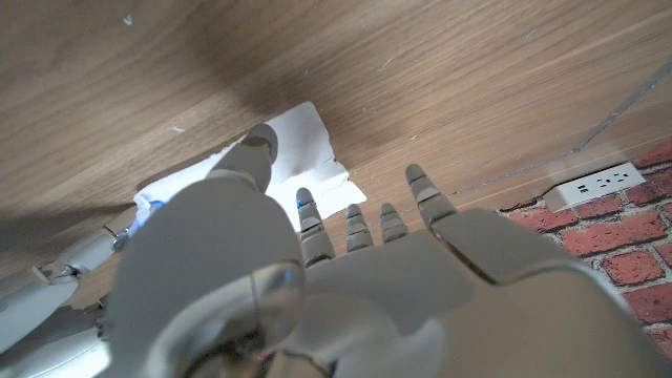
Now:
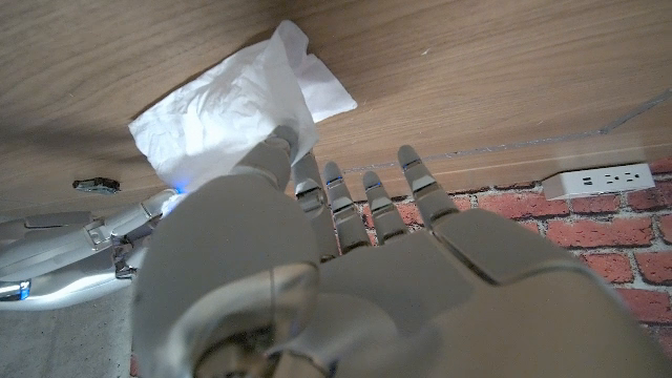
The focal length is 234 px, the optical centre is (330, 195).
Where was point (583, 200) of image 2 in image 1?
[586, 205]
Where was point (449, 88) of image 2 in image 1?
[437, 153]
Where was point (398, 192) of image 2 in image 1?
hidden
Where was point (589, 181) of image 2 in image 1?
[584, 188]
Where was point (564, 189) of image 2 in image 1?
[564, 200]
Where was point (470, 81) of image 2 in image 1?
[452, 145]
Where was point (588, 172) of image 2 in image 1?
[580, 181]
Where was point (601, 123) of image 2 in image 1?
[571, 145]
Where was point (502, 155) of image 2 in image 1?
[497, 185]
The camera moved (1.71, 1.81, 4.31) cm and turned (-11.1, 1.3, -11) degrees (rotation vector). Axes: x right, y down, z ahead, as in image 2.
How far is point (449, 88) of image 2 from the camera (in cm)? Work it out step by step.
In image 1: (437, 153)
Lens distortion: small, but non-square pixels can throw off triangulation
Depth by eye ≈ 20.6 cm
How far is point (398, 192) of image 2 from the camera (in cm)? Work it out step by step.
In image 1: hidden, so can't triangulate
Depth by eye ≈ 57.5 cm
